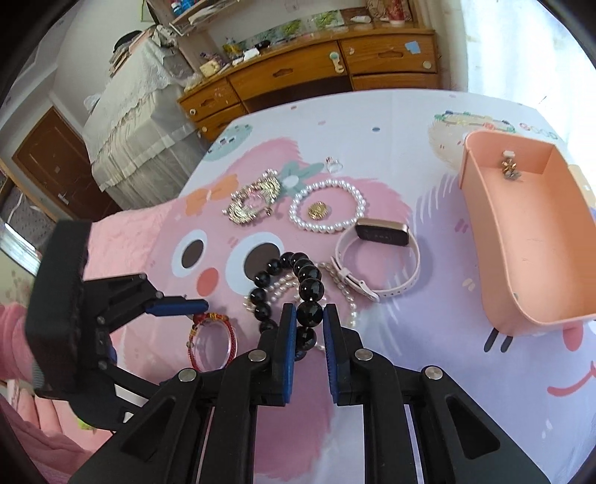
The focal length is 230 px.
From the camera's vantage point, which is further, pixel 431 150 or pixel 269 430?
pixel 431 150

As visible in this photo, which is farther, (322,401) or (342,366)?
(322,401)

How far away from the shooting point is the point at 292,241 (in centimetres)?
22.1

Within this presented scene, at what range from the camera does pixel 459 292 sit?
0.474 ft

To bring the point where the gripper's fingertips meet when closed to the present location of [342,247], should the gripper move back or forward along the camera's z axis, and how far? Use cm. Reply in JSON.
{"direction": "forward", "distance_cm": 6.1}

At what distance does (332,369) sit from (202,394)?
4.7cm

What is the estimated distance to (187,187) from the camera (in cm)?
36.6

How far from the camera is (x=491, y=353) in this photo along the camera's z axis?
113 mm

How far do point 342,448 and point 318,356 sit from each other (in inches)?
3.05

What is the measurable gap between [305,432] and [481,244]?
0.650 ft

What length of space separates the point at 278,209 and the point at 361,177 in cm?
9.7

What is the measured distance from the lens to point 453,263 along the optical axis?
0.156 metres

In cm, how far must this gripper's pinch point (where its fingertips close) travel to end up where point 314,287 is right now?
1.9

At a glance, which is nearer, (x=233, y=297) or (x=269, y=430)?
(x=269, y=430)

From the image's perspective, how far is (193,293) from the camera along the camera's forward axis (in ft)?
0.778

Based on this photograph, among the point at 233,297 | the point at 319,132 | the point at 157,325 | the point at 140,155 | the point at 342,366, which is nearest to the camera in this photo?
the point at 342,366

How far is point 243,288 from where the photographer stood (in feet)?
0.704

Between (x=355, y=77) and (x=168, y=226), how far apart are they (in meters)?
0.821

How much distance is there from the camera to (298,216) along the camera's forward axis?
23.3cm

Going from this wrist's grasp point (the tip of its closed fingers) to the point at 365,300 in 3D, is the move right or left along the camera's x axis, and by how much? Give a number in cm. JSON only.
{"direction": "right", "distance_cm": 4.4}

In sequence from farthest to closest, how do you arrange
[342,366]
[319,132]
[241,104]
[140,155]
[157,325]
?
[140,155], [241,104], [319,132], [157,325], [342,366]

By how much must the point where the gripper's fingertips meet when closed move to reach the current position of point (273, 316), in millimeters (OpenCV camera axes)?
(-30, 15, 58)

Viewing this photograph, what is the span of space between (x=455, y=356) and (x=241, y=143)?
16.99 inches

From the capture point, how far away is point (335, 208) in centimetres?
22.2

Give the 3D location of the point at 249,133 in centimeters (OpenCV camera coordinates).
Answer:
(-11.0, -23.1, 37.9)

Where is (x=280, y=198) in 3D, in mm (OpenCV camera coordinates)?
(-31, -66, 257)

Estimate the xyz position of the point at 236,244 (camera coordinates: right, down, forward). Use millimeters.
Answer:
(-79, -12, 246)
